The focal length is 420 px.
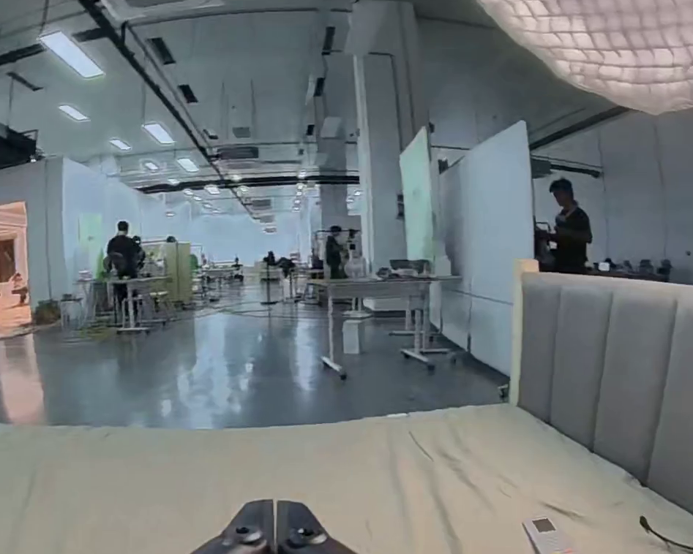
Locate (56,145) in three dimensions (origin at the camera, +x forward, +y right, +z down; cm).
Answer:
(629.0, -527.3, -266.9)

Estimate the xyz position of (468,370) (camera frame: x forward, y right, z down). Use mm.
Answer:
(3246, 1007, 735)

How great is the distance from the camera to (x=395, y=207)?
5951 millimetres

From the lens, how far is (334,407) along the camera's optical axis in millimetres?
2448

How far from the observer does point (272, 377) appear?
3.142 m

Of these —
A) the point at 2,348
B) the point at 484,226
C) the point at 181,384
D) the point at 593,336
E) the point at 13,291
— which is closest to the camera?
the point at 593,336

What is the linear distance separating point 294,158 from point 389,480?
24.474 feet

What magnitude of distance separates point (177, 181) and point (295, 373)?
534.3cm

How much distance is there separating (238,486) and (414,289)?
2.926 meters

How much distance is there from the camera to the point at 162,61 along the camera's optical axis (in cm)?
640.9

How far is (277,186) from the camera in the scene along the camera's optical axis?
23.485 feet

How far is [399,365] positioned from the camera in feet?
11.312

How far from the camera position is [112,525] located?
1.580 ft

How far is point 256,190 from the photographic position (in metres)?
7.111

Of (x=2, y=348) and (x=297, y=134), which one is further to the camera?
(x=297, y=134)

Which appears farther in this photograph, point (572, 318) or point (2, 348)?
point (2, 348)

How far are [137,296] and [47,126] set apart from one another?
12.926 ft

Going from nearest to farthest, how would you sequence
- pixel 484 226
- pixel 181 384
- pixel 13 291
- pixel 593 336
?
pixel 593 336 → pixel 181 384 → pixel 484 226 → pixel 13 291

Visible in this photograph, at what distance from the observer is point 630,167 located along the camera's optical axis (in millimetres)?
6808

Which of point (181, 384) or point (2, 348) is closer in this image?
point (181, 384)

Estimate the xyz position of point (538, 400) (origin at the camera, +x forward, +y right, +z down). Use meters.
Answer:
(0.942, 0.485, 0.288)

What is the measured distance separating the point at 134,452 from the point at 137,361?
324.7cm

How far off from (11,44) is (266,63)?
4310mm
